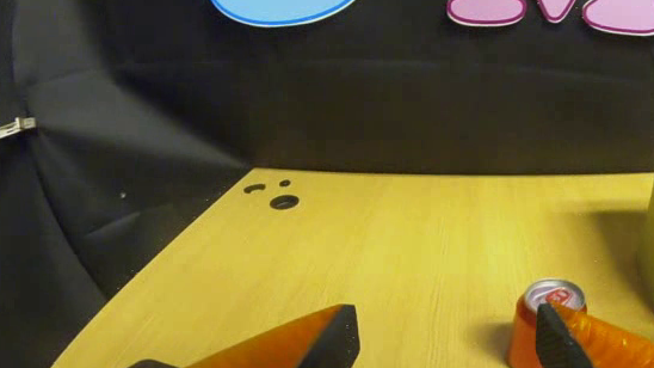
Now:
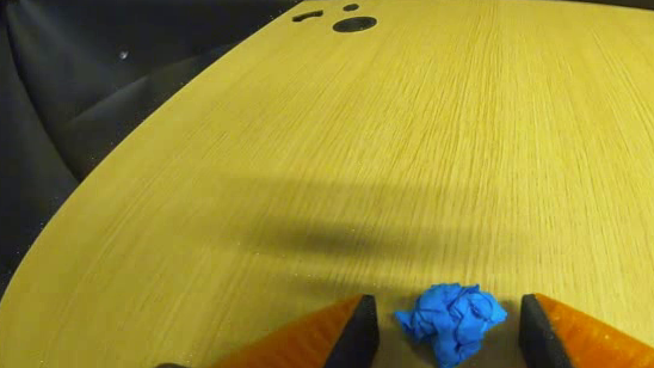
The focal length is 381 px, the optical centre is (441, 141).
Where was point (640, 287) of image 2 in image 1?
[375, 364]
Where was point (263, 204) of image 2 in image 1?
[224, 314]
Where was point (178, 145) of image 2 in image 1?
[179, 278]
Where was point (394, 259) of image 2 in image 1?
hidden
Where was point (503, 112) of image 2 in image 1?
[345, 273]
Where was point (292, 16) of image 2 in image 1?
[244, 186]
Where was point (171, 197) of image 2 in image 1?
[179, 306]
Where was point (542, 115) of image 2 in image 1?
[366, 275]
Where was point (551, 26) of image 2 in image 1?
[410, 200]
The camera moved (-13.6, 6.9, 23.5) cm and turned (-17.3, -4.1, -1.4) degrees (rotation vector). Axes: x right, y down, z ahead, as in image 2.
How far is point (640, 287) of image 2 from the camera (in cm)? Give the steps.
Same point in image 1: (375, 364)
Lens distortion: too large to triangulate
Depth by eye ≈ 14.6 cm
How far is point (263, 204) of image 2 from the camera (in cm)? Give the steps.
Same point in image 1: (224, 314)
Lens distortion: too large to triangulate
Depth by eye ≈ 19.2 cm
